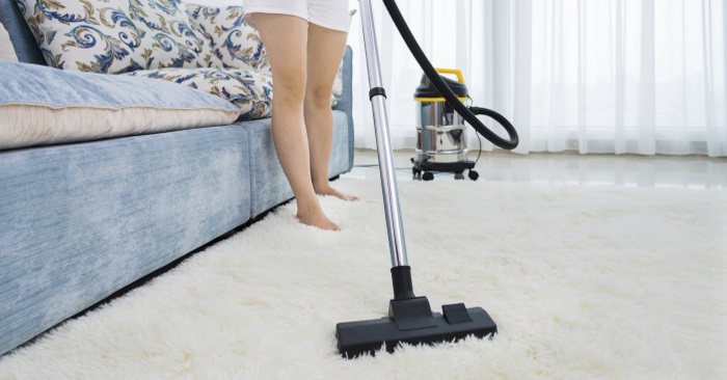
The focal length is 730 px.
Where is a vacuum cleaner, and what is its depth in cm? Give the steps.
Location: (440, 131)
Edges: (439, 69), (442, 171)
Span in the image = √((442 - 439)² + (171 - 69)²) = 102 px
Actual span ≈ 55.0 cm
Distance from the camera = focal length · actual span / span in the image = 730 · 55.0 / 102 = 393.6 cm
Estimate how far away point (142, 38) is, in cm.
311.8
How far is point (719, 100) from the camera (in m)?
4.420
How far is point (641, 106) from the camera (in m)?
4.558
